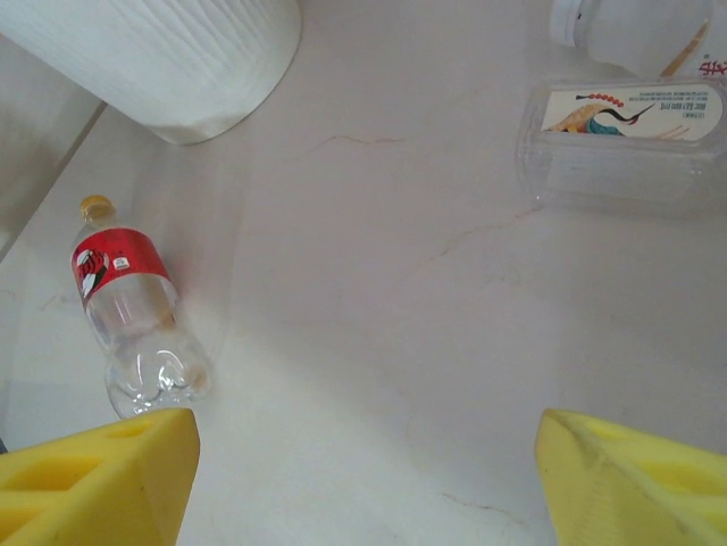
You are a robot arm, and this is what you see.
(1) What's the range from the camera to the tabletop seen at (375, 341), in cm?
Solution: 30.2cm
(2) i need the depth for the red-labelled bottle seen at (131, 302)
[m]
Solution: 0.340m
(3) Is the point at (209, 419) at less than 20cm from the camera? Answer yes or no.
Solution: no
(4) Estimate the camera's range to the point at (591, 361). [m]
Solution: 0.241m
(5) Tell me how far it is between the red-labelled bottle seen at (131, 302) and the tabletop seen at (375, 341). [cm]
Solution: 19.1cm
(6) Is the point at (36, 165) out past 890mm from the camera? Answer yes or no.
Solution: no
